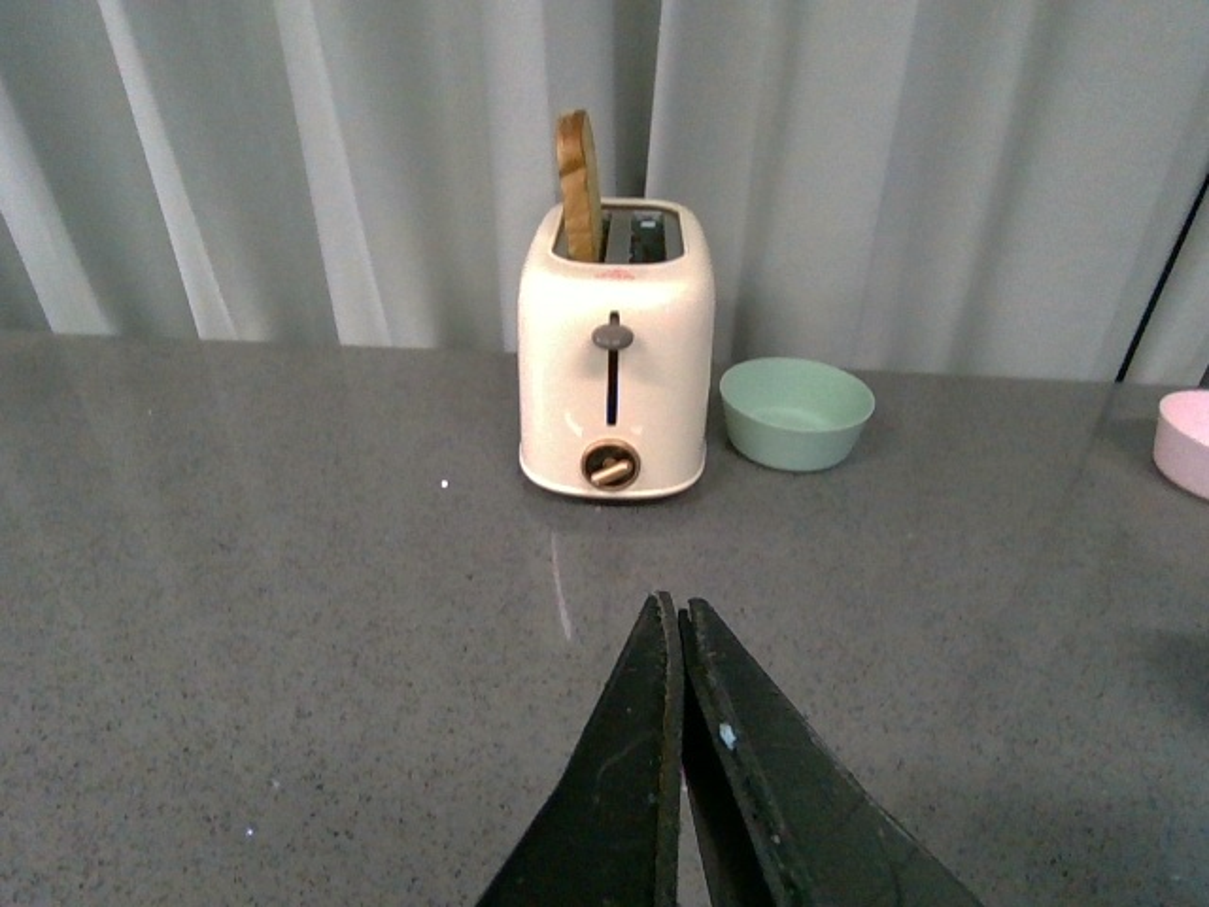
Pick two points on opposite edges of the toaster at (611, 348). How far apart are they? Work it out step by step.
Real size ≈ 12.3 cm
Endpoints: (518, 348), (711, 348)
Size in the image = 711 − 518 = 193 px
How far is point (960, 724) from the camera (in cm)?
38.3
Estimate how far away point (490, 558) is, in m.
0.489
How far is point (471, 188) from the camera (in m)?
0.694
